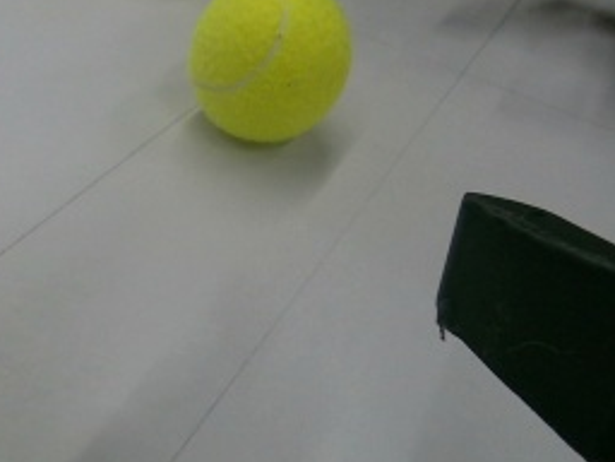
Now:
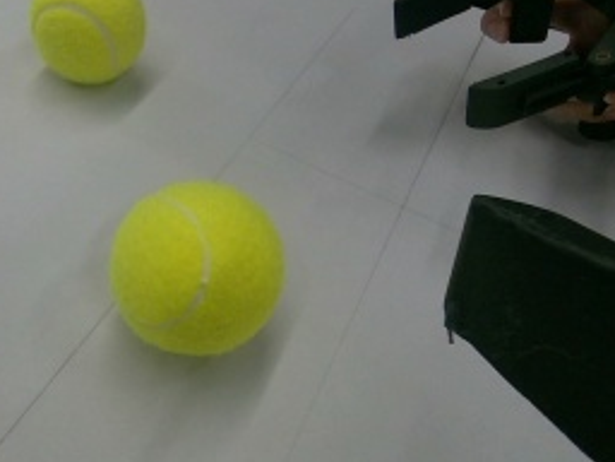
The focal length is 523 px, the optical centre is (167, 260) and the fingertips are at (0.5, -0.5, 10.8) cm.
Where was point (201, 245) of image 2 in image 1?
[280, 3]
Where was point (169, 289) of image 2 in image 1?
[248, 41]
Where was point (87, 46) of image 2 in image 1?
out of view
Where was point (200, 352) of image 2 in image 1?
[268, 135]
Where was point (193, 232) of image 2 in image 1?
out of view
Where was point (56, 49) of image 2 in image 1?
out of view
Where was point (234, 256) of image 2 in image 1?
[309, 14]
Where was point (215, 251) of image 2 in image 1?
[292, 7]
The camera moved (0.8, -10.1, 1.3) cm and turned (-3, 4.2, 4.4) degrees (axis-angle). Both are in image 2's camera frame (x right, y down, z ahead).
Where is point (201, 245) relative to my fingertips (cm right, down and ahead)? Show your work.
In image 1: (280, 3)
Lens distortion: small
Without the rotation = (280, 3) rotated by (3, -4.2, -4.4) degrees = (222, -35)
Disparity in y = -35 - 245 = -280 px
Pixels from centre = -35 - 260 = -295 px
Depth = (focal length * move down - pixels from centre * move ahead) / disparity = (523 * (-10.1) - (-295) * 1.3) / (-280) = (-5282.3 - (-383.5)) / (-280) = -4898.8 / (-280) = 17.5 cm
Right of the camera = (x - centre x) * depth / focal length = (201 - 167) * 17.5 / 523 = 1.1 cm
Down from the camera = (y - centre y) * depth / focal length = (245 - 260) * 17.5 / 523 = -0.5 cm
Offset = (right, down, depth) - fingertips = (1.1, -0.5, 17.5) - (0.5, -0.5, 10.8) = (0.6, 0.0, 6.7) cm
Is that point where the fingertips would close? no
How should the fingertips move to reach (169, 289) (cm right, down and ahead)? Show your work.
In image 1: (248, 41)
Lens distortion: small
Without the rotation = (248, 41) rotated by (3, -4.2, -4.4) degrees = (192, 6)
Disparity in y = 6 - 289 = -283 px
Pixels from centre = 6 - 260 = -254 px
Depth = (focal length * move down - pixels from centre * move ahead) / disparity = (523 * (-10.1) - (-254) * 1.3) / (-283) = (-5282.3 - (-330.2)) / (-283) = -4952.1 / (-283) = 17.5 cm
Right of the camera = (x - centre x) * depth / focal length = (169 - 167) * 17.5 / 523 = 0.1 cm
Down from the camera = (y - centre y) * depth / focal length = (289 - 260) * 17.5 / 523 = 1.0 cm
Offset = (right, down, depth) - fingertips = (0.1, 1.0, 17.5) - (0.5, -0.5, 10.8) = (-0.4, 1.5, 6.7) cm
Is that point where the fingertips would close? no
